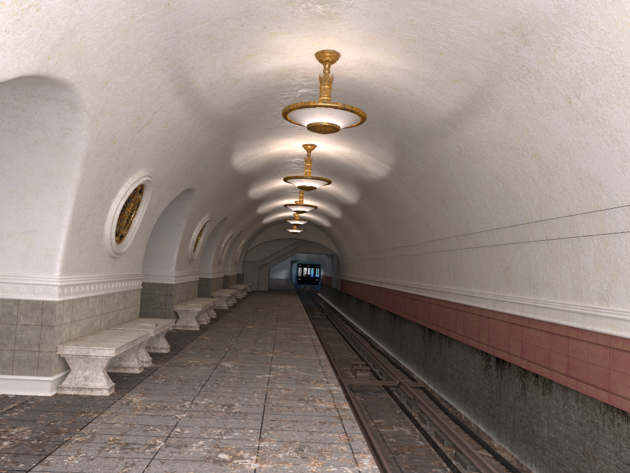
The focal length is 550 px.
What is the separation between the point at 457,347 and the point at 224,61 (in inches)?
271

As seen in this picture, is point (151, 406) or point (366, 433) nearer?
point (151, 406)

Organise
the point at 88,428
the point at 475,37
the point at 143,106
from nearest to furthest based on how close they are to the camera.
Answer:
1. the point at 88,428
2. the point at 475,37
3. the point at 143,106

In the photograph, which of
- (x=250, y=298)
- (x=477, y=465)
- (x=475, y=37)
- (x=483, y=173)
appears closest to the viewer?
(x=475, y=37)

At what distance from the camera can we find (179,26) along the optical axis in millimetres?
4922

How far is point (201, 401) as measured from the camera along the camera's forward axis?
5.73 metres

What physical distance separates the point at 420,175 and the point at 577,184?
4.40 m

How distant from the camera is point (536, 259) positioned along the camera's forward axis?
6.90m

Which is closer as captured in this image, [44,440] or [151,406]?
[44,440]

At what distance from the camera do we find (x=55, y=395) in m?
5.66

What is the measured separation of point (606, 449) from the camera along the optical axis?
549 centimetres

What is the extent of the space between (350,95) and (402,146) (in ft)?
5.80

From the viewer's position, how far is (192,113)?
7125 millimetres

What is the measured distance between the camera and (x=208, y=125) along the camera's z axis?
26.2 feet

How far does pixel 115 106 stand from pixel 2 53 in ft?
6.06

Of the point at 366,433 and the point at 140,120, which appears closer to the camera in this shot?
the point at 140,120

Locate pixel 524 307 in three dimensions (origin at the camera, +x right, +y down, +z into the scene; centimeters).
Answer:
(280, 95, 728)

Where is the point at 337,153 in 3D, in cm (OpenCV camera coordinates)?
(48, -179, 1170)

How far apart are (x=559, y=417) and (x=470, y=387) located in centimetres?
309

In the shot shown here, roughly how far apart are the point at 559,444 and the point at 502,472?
967 millimetres

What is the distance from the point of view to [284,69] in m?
6.90

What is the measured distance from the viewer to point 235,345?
32.4ft

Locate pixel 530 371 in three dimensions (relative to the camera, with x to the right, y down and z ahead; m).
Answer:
(2.86, 1.80, 7.27)
